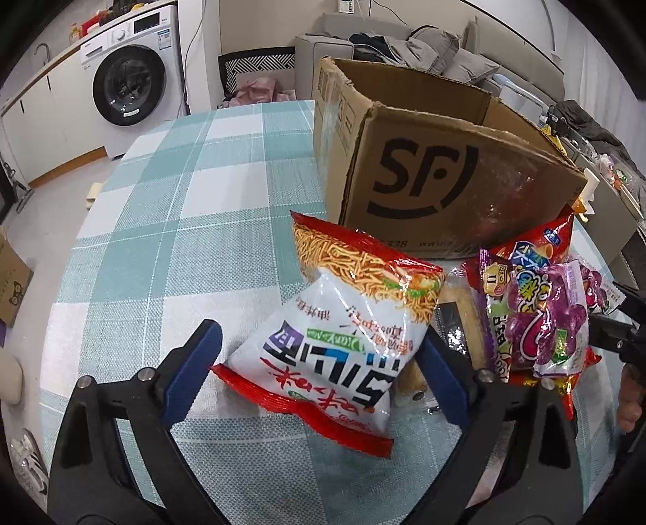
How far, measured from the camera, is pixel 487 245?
0.170 m

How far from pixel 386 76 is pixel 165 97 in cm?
165.6

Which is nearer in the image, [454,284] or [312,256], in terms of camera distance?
[312,256]

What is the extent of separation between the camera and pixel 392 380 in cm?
8.2

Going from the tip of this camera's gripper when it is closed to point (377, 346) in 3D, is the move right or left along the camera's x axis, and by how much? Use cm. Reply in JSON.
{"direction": "right", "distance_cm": 2.3}

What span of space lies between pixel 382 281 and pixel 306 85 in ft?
5.172

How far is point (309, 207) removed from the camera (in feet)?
0.728

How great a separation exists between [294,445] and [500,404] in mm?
105

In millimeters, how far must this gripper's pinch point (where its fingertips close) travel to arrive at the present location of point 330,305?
39

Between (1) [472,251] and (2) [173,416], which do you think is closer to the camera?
(2) [173,416]

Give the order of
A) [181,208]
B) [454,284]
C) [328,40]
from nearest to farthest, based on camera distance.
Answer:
1. [454,284]
2. [181,208]
3. [328,40]

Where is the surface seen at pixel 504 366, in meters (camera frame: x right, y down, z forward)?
(0.111, 0.067, 0.104)

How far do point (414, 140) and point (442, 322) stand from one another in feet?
0.359

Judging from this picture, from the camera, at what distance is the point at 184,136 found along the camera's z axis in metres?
0.328

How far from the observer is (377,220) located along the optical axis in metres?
0.151

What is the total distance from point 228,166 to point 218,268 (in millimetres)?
145

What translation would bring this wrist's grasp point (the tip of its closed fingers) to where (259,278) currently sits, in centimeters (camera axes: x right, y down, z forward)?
(-3.9, -1.7, 4.0)

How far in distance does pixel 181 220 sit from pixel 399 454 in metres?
0.247

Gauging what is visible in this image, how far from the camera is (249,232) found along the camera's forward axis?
0.199 m

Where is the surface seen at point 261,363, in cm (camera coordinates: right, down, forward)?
(-2.4, 4.8, 9.9)

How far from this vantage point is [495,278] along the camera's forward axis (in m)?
0.142

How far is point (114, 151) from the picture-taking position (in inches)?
49.89

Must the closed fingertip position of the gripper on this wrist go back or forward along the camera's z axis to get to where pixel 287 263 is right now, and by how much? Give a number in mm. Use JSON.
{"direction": "forward", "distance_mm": 50}

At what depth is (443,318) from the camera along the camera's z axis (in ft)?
0.463

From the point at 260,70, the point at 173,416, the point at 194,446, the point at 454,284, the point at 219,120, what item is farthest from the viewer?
the point at 260,70

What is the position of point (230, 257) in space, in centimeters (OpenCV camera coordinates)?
(-6.5, 0.3, 18.2)

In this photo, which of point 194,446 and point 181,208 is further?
point 181,208
